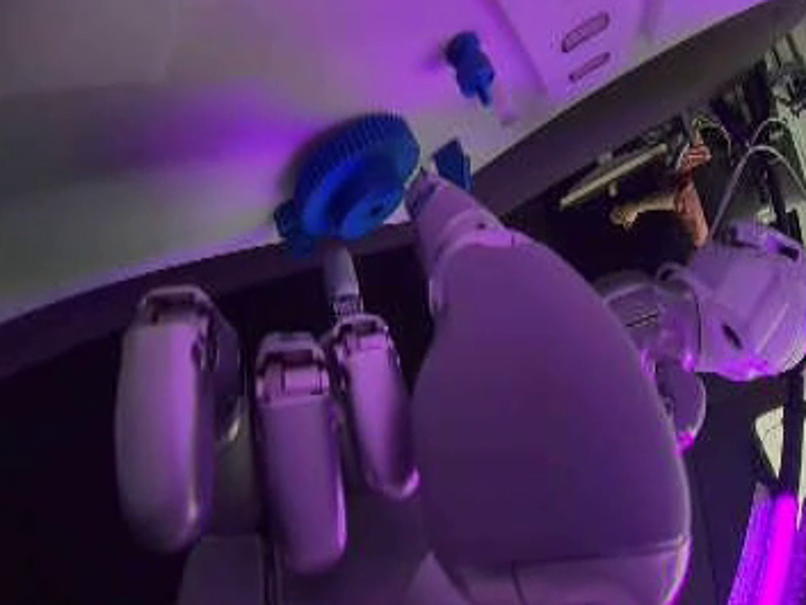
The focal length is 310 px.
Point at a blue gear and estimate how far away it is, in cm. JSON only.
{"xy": [350, 174], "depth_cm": 12.3}
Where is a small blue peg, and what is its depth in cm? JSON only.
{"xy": [466, 60], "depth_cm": 9.7}
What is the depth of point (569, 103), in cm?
19.8
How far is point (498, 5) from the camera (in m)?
0.08
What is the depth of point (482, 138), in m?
0.20
